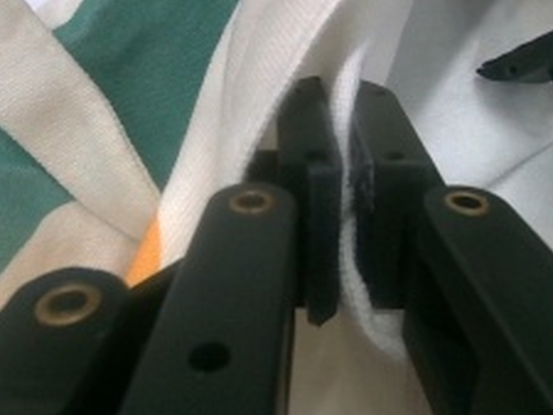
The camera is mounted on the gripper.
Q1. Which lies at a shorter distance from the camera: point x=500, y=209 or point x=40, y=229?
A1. Point x=500, y=209.

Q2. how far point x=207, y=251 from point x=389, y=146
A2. ~0.036 metres.

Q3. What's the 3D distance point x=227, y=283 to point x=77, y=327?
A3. ~0.017 metres.

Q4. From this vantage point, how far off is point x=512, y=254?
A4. ~0.066 metres.

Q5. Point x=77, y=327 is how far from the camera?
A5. ~0.060 metres.

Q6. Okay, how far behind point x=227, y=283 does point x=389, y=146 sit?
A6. ~0.023 metres.

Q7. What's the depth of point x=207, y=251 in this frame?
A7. ~0.068 metres.

